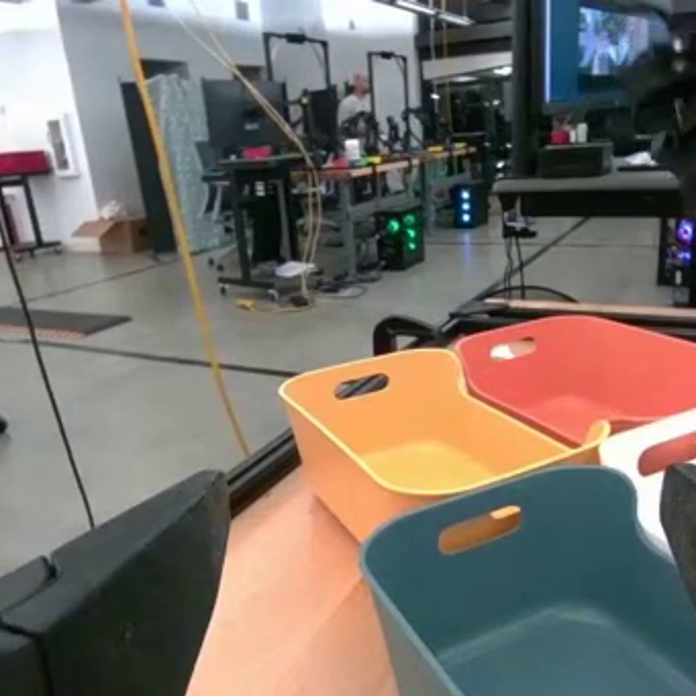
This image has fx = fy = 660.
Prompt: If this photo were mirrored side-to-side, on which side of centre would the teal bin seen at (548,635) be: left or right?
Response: Left

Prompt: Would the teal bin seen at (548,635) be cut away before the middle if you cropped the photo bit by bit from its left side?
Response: No

